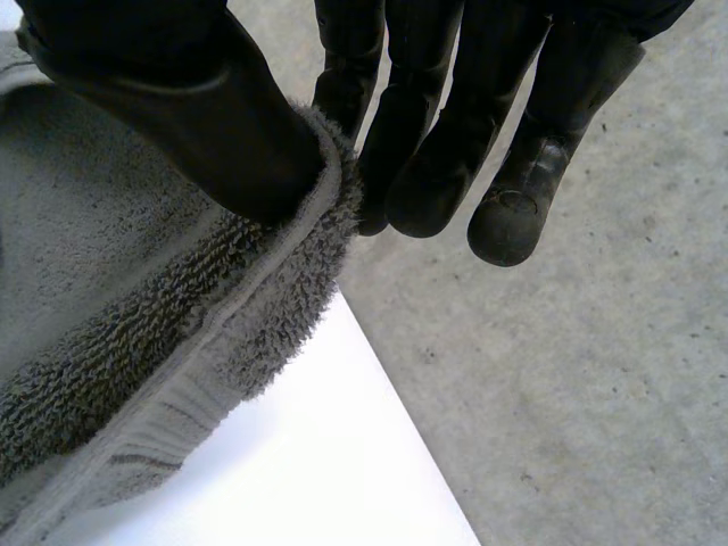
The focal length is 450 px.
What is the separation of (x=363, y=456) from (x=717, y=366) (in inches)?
16.59

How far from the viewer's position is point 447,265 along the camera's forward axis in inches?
25.24

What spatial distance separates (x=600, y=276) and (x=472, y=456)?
0.981ft

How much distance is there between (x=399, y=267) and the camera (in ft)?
2.21

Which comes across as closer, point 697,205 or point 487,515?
point 697,205

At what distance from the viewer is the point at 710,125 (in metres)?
0.51

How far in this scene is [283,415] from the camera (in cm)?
49.6

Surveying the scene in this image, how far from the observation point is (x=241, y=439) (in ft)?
1.45

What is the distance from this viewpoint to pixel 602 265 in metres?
0.56

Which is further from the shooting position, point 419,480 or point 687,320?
point 419,480

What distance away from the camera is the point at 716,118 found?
1.646ft

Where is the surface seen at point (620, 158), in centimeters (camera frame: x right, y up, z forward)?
(31.9, 13.5, 54.4)

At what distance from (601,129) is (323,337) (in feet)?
1.46

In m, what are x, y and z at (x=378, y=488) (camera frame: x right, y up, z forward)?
(0.022, -0.264, 0.538)

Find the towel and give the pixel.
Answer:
(149, 330)

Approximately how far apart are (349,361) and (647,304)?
1.252 ft

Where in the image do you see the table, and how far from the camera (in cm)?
[308,479], 47.6 cm

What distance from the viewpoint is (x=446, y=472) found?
25.32 inches
